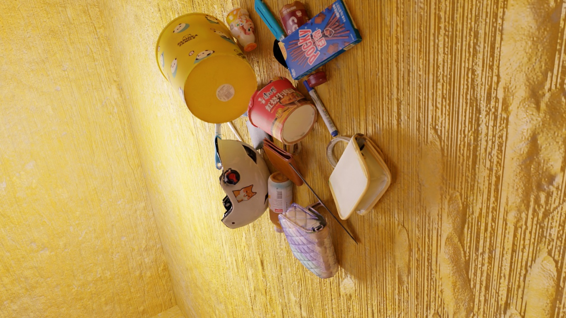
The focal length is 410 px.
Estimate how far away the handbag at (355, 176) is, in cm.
84.8
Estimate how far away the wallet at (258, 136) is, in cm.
119.9
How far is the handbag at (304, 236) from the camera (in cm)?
101.6
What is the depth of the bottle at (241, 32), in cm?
105.2
